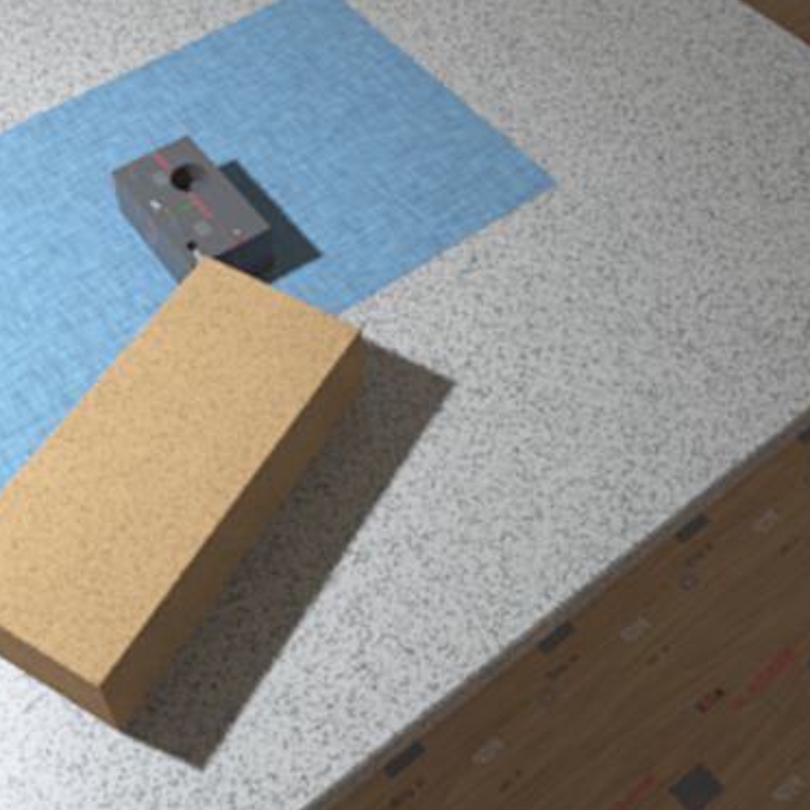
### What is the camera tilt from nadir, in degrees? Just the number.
33

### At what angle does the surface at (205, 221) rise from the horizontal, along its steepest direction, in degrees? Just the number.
0

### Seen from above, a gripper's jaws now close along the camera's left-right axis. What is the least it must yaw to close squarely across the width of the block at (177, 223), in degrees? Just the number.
39

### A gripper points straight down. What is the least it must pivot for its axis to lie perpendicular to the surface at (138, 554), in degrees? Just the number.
0

